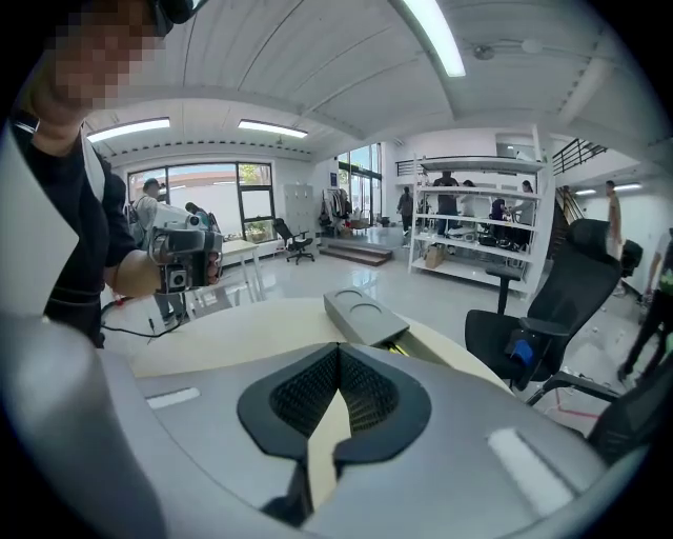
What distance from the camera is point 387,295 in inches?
81.82

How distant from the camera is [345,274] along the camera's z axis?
2.864 meters

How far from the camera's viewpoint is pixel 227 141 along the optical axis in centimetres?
257.7

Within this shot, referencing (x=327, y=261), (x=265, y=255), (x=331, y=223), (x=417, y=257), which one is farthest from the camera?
(x=331, y=223)

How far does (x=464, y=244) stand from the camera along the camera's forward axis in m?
1.977

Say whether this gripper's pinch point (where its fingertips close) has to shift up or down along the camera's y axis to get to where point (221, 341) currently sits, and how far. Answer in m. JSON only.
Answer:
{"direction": "down", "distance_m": 0.166}

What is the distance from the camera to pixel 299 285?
2.518 metres

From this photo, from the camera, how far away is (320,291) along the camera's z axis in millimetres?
2314

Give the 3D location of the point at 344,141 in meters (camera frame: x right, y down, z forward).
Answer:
(0.158, -3.081, 3.346)

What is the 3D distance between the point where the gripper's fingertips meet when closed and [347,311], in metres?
0.312

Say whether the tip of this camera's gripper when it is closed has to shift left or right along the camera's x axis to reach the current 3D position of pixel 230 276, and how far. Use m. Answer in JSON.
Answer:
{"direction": "left", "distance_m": 2.087}

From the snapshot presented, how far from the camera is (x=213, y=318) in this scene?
1.542 ft

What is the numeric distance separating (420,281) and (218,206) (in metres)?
4.669

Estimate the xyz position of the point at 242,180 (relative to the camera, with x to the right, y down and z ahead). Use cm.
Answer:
(-246.6, -221.0, 345.5)

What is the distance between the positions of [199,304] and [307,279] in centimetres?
184.9

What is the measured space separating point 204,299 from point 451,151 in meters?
9.598

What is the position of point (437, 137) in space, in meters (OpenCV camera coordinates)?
(4.451, -5.738, 5.222)

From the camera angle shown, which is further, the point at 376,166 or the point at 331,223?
the point at 376,166

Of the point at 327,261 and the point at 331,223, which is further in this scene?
the point at 331,223

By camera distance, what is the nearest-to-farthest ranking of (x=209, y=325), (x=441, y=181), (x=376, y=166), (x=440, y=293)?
1. (x=209, y=325)
2. (x=440, y=293)
3. (x=441, y=181)
4. (x=376, y=166)

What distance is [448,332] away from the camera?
4.310 feet

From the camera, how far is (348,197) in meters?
5.925

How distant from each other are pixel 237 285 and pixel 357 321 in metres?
2.891

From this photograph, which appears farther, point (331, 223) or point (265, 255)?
point (331, 223)

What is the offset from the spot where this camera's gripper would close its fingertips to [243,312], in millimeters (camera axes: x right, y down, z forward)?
(-339, 115, 414)

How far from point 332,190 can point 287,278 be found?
352.7 centimetres

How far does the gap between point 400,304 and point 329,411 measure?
1803 millimetres
